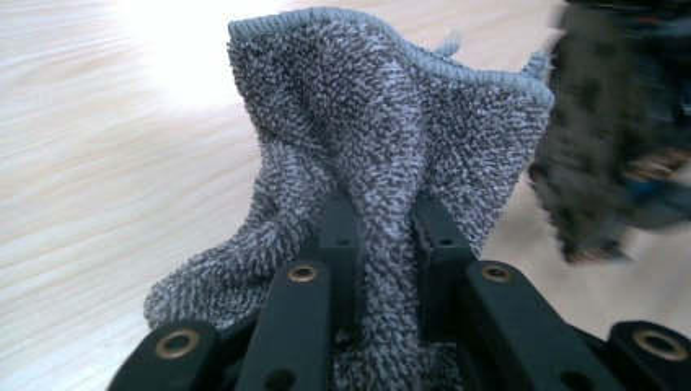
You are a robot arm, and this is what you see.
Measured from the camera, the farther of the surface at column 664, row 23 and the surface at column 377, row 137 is the surface at column 664, row 23.
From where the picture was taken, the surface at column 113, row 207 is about 19.5 cm away.
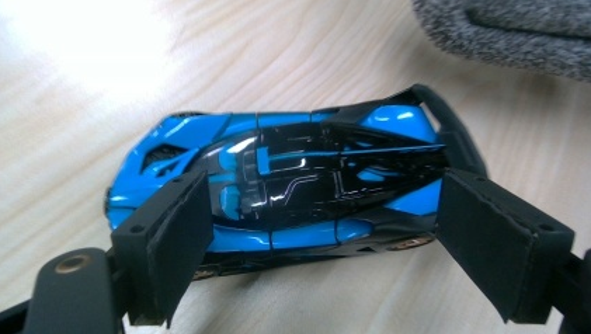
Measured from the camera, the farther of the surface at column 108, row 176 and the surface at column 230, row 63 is the surface at column 230, row 63.
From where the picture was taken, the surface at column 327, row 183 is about 11.2 cm away.
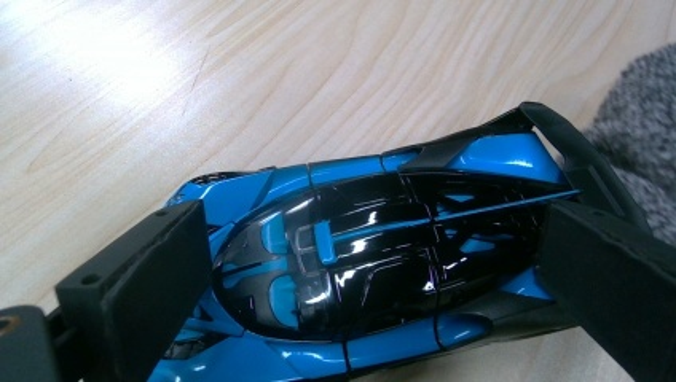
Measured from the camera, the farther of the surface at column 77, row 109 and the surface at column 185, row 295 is the surface at column 77, row 109.
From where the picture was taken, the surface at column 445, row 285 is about 8.8 cm away.
